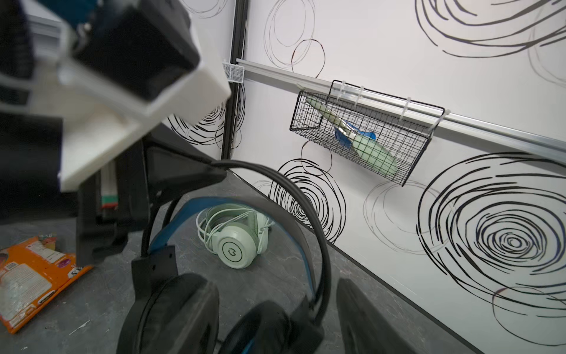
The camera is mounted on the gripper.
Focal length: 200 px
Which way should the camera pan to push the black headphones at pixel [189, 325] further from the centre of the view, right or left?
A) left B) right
B
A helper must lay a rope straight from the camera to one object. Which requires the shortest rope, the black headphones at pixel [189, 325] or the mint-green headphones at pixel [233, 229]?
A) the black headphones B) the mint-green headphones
A
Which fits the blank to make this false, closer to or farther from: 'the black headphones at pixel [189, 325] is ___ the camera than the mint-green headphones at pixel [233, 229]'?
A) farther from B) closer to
A
